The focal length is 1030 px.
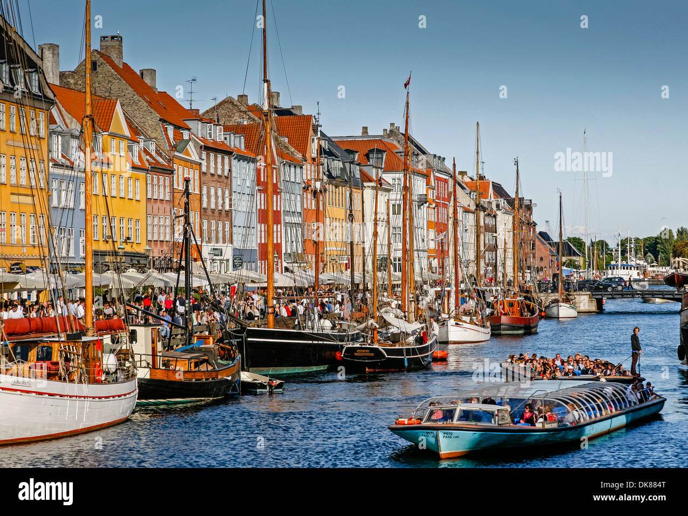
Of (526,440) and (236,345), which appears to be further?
(236,345)

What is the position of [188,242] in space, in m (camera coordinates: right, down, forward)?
(-6.77, -0.69, 44.80)

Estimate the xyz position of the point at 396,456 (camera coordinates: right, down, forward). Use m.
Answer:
(1.50, 5.68, 29.47)

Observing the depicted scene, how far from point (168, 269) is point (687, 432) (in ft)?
139

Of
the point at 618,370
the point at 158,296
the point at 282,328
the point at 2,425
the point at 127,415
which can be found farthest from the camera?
the point at 158,296

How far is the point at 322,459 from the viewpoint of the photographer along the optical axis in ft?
95.7

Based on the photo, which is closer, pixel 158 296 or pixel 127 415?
pixel 127 415

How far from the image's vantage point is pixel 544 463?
93.9 ft

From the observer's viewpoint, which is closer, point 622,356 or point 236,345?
point 236,345

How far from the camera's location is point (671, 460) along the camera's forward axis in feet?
98.6

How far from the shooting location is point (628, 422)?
35.2 metres

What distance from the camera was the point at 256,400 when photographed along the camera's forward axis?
4081cm

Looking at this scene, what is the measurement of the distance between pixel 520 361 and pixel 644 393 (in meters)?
7.67

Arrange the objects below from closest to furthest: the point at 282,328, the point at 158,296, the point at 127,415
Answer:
the point at 127,415
the point at 282,328
the point at 158,296

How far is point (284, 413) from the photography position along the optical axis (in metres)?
37.3

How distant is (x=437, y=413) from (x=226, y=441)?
6.83 meters

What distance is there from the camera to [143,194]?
260 ft

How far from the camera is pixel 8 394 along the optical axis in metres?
27.7

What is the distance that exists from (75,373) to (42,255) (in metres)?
4.80

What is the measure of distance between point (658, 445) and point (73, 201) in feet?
158

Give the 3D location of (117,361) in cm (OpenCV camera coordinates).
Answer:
(-803, 367, 3652)

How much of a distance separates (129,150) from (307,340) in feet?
109

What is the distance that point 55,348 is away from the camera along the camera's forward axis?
1243 inches
